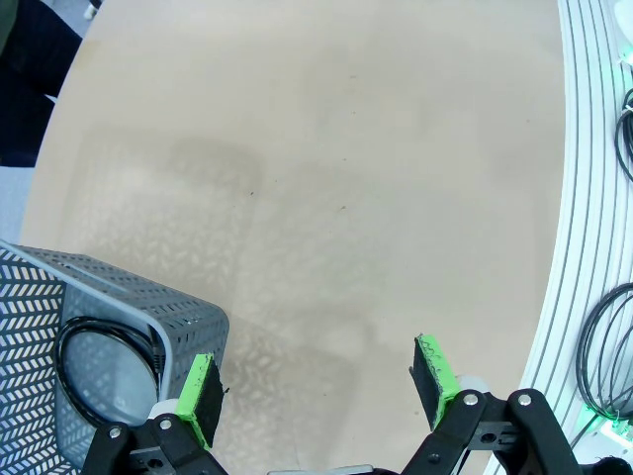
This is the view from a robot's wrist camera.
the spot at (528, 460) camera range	0.07 meters.
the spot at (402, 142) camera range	0.31 meters.
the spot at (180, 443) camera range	0.08 meters.
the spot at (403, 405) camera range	0.30 meters.
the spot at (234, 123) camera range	0.32 meters.
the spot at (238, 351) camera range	0.31 meters.
